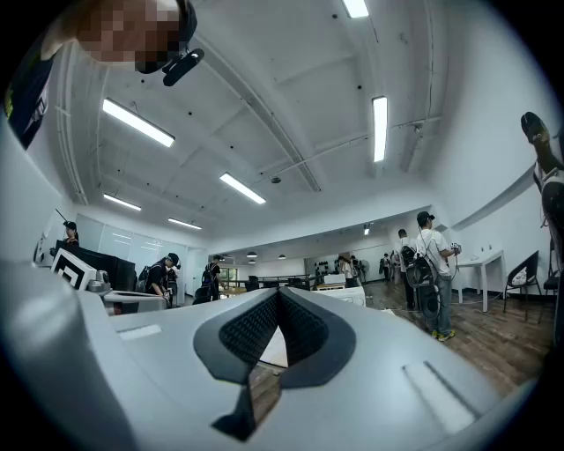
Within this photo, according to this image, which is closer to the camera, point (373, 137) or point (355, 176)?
point (373, 137)

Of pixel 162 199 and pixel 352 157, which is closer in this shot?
pixel 352 157

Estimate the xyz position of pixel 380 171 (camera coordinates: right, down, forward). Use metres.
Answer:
(2.437, -1.291, 2.727)

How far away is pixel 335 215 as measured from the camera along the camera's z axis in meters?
3.34

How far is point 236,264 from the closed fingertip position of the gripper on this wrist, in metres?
6.01

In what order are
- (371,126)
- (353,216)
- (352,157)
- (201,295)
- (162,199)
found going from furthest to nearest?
(162,199)
(353,216)
(352,157)
(371,126)
(201,295)

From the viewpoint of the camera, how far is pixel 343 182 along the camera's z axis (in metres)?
3.43

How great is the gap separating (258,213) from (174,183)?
290.9cm

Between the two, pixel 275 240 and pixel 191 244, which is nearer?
pixel 275 240

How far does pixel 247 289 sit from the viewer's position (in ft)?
10.43

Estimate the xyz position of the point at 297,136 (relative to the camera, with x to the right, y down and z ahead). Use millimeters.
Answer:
(285, -1591, 2184)

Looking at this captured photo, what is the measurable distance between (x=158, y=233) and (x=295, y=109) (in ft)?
18.82

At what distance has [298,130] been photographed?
2.08 m

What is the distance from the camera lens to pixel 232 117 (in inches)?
72.63

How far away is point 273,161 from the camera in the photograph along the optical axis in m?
2.91

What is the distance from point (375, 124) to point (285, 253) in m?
5.13

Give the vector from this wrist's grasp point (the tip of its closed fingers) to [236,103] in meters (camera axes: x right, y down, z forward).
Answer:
(-0.712, -1.958, 1.513)

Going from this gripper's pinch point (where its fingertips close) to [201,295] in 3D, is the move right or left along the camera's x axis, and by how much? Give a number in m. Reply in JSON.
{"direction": "left", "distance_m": 1.124}

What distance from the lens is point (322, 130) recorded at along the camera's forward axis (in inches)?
83.01

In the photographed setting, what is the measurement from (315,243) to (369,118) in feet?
16.00

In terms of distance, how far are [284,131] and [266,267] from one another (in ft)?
16.59

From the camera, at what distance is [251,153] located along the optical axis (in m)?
2.65

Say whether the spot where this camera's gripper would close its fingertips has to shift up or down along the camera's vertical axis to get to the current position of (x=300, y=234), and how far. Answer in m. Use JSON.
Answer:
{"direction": "down", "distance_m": 0.269}

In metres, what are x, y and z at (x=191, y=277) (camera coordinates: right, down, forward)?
(-4.070, 2.469, 5.069)

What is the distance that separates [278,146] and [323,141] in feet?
3.07

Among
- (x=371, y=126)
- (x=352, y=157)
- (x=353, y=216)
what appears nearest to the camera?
(x=371, y=126)

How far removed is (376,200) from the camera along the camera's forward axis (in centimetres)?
286.6
